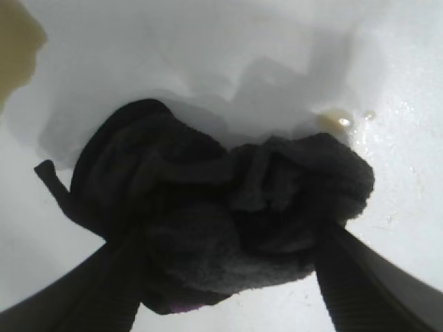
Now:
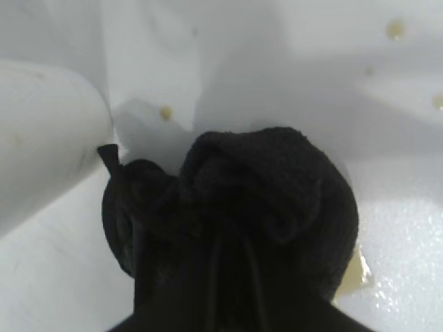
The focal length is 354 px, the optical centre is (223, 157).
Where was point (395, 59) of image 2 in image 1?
out of view
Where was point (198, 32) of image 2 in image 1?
out of view
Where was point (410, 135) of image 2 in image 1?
out of view
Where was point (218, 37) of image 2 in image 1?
out of view
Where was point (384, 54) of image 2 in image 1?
out of view
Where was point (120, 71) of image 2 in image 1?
out of view
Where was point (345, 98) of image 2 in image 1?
out of view
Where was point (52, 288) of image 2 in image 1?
out of view
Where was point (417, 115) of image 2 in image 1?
out of view
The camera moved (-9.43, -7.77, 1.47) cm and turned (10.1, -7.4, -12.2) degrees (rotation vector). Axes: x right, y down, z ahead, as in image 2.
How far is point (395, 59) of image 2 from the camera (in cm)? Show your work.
In image 1: out of view, so can't triangulate
Depth by eye: about 11.3 cm
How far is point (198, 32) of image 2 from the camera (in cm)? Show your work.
In image 1: out of view, so can't triangulate
Depth by eye: about 12.8 cm
